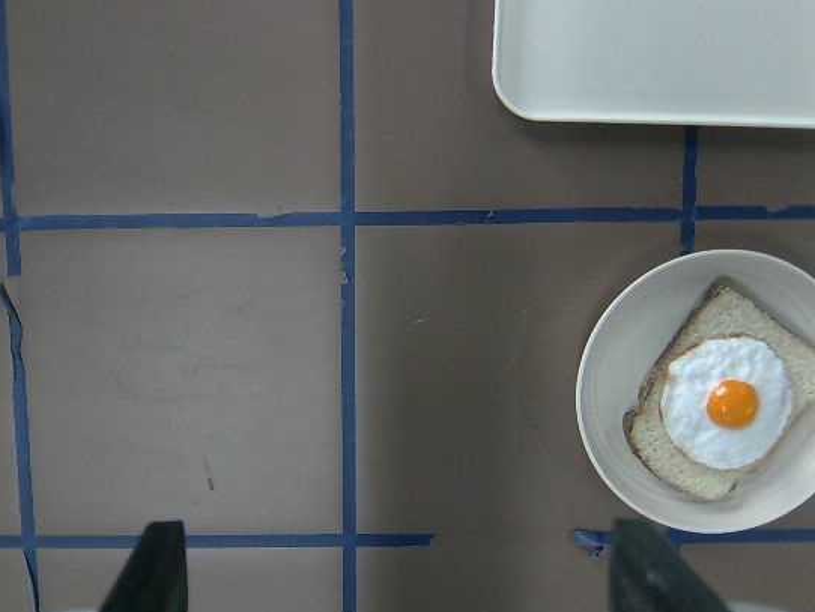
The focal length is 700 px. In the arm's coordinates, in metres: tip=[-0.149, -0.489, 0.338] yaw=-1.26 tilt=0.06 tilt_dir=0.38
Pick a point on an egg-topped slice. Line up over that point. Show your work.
Egg-topped slice: at (727, 399)
Spot straight below the gripper: (361, 341)
Gap right in the picture: about 0.245 m
Gap up in the picture: about -0.041 m
Picture right, in the arm's axes = (cos(yaw), sin(yaw)) = (cos(-1.26), sin(-1.26)) = (0.306, -0.952)
Picture up, in the arm's axes = (-sin(yaw), cos(yaw)) = (0.952, 0.306)
Move = gap right * picture right + gap up * picture up = 0.245 * (0.306, -0.952) + (-0.041) * (0.952, 0.306) = (0.036, -0.246) m
New position = tip + move = (-0.149, -0.489) + (0.036, -0.246) = (-0.113, -0.735) m
Distance to move = sqrt(0.036^2 + (-0.246)^2) = 0.249 m
Lined up already (within 0.02 m)? 0.249 >= 0.02, so no
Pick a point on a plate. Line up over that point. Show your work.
Plate: at (642, 319)
Spot straight below the gripper: (361, 341)
Gap right in the picture: about 0.198 m
Gap up in the picture: about 0.012 m
Picture right, in the arm's axes = (cos(yaw), sin(yaw)) = (cos(-1.26), sin(-1.26)) = (0.306, -0.952)
Picture up, in the arm's axes = (-sin(yaw), cos(yaw)) = (0.952, 0.306)
Move = gap right * picture right + gap up * picture up = 0.198 * (0.306, -0.952) + 0.012 * (0.952, 0.306) = (0.072, -0.185) m
New position = tip + move = (-0.149, -0.489) + (0.072, -0.185) = (-0.077, -0.674) m
Distance to move = sqrt(0.072^2 + (-0.185)^2) = 0.199 m
Lined up already (within 0.02 m)? 0.199 >= 0.02, so no
